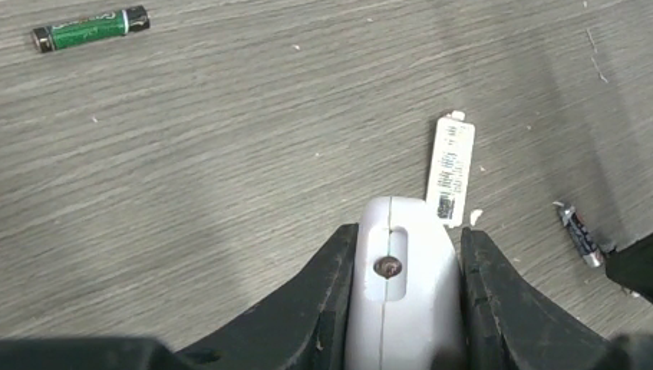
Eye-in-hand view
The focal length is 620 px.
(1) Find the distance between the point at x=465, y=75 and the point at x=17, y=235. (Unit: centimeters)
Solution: 22.9 cm
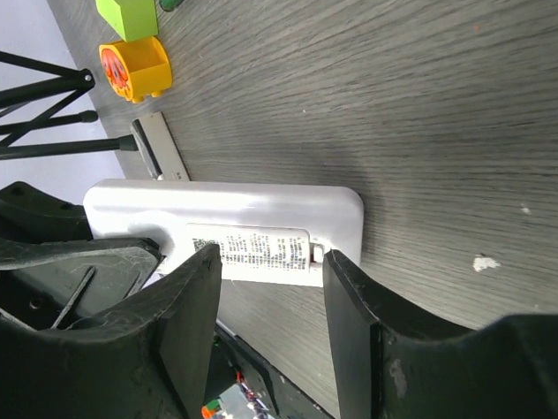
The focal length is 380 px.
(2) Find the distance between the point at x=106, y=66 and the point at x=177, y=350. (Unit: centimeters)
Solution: 28.3 cm
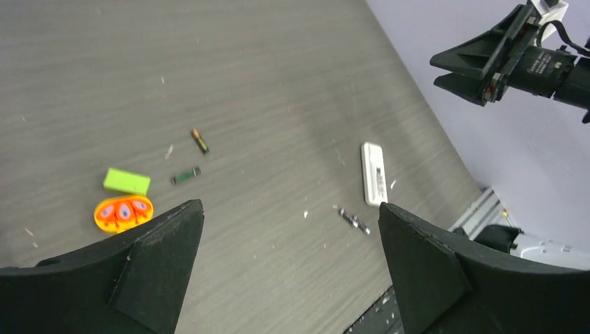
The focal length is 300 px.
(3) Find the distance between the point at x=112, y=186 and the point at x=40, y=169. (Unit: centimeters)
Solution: 8.8 cm
